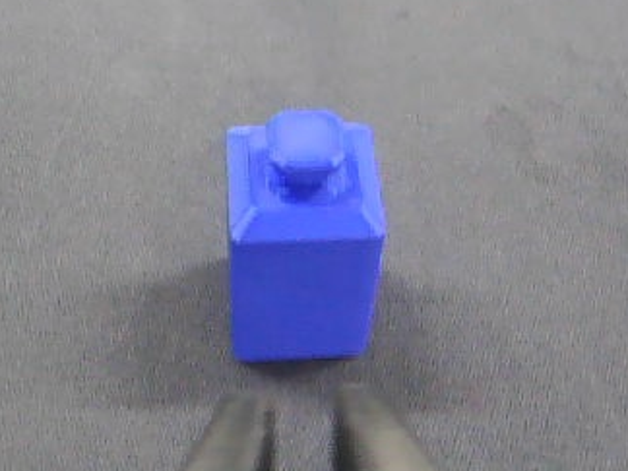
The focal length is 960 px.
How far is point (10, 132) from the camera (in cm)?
38.4
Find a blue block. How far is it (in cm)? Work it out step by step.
Pixel: (307, 223)
Edge pixels: (229, 237), (384, 233)
Apparent span = sqrt((384 - 229)**2 + (237 - 233)**2) = 155 px
Real span ~ 4.5 cm
Distance from the camera = focal length * real span / apparent span = 960 * 4.5 / 155 = 27.9 cm
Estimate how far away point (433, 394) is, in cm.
32.0
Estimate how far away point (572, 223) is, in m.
0.37
